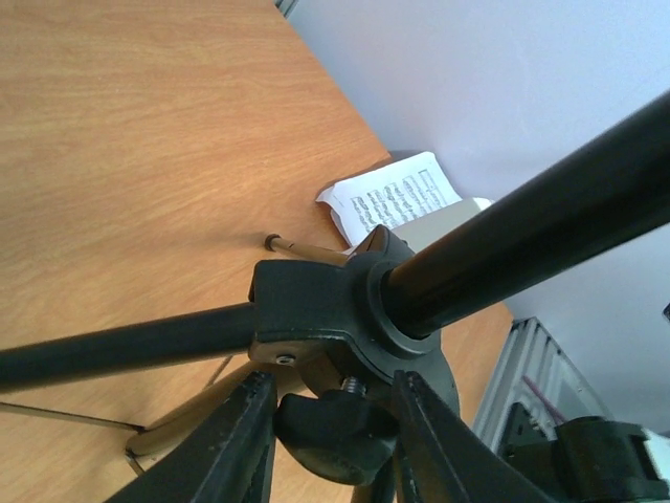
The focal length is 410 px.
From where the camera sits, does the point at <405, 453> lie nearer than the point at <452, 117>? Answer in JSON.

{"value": true}

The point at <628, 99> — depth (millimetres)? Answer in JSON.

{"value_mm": 540}

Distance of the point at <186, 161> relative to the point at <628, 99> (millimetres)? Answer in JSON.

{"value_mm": 568}

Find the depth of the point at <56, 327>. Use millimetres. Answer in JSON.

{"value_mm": 280}

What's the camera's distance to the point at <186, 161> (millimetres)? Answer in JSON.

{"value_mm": 421}

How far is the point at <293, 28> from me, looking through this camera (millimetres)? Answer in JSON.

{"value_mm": 711}

